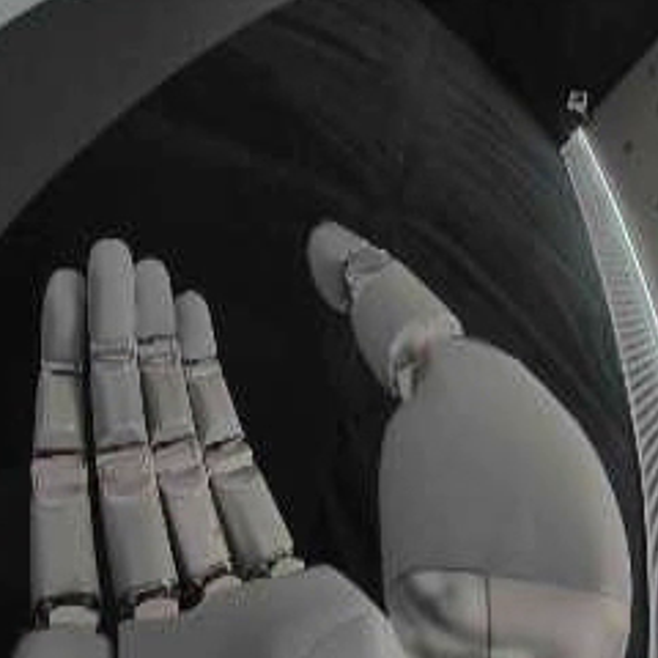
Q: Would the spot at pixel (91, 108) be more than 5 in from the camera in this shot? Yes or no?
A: yes
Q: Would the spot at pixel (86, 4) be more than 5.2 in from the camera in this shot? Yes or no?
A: yes
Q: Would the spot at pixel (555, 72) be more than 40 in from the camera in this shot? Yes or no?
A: yes
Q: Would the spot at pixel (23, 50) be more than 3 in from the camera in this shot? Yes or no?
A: yes
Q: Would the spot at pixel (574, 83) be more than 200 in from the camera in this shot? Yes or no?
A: no
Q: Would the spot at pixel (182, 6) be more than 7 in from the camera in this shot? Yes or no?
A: yes
